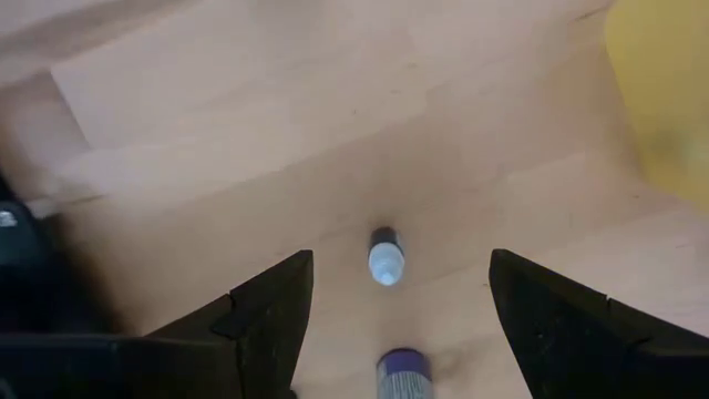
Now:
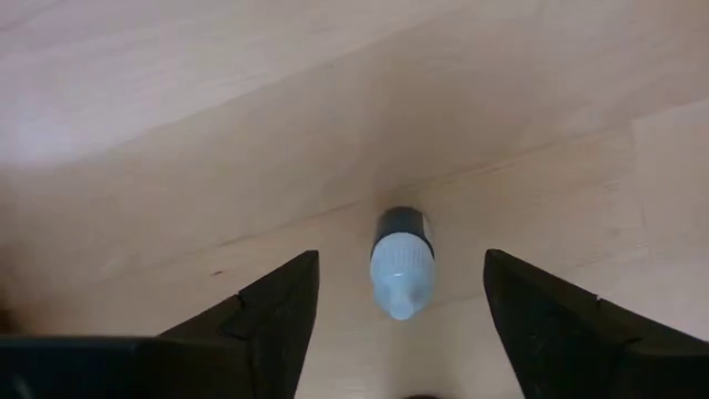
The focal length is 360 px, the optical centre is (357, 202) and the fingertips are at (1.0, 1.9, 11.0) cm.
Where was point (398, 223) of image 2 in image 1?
[382, 236]
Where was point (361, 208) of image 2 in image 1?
[360, 229]
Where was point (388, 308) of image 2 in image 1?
[380, 280]
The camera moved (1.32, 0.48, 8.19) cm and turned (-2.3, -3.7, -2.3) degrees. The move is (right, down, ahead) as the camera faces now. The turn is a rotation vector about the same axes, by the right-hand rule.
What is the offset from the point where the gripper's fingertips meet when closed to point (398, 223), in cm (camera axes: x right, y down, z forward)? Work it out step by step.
Same point in image 1: (382, 236)
Lens distortion: small
With the camera's turn undone = (382, 236) rotated by (2.3, 3.7, 2.3) degrees = (404, 223)
Disparity in x = 404 − 398 = 6 px, too small to triangulate
Depth by eye ≈ 10.8 cm
Right of the camera = (x − centre x) × depth / focal length = (398 − 357) × 10.8 / 360 = 1.2 cm
Down from the camera = (y − centre y) × depth / focal length = (223 − 202) × 10.8 / 360 = 0.6 cm
From the fingertips = (right, down, depth) − fingertips = (1.2, 0.6, 10.8) − (1.0, 1.9, 11.0) = (0.2, -1.3, -0.2) cm
Between the fingers? maybe
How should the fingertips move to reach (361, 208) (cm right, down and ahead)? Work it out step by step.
Same point in image 1: (360, 229)
Lens distortion: small
With the camera's turn undone = (360, 229) rotated by (2.3, 3.7, 2.3) degrees = (382, 215)
Disparity in x = 382 − 361 = 21 px
Pixels from centre = 382 − 357 = 25 px
Depth = (focal length × move right − pixels from centre × move ahead) / disparity = (360 × 1.32 − 25 × 8.19) / 21 = (475.2 − 204.75) / 21 = 270.45 / 21 = 12.9 cm
Right of the camera = (x − centre x) × depth / focal length = (361 − 357) × 12.9 / 360 = 0.1 cm
Down from the camera = (y − centre y) × depth / focal length = (208 − 202) × 12.9 / 360 = 0.2 cm
From the fingertips = (right, down, depth) − fingertips = (0.1, 0.2, 12.9) − (1.0, 1.9, 11.0) = (-0.9, -1.7, 1.9) cm
Between the fingers? no
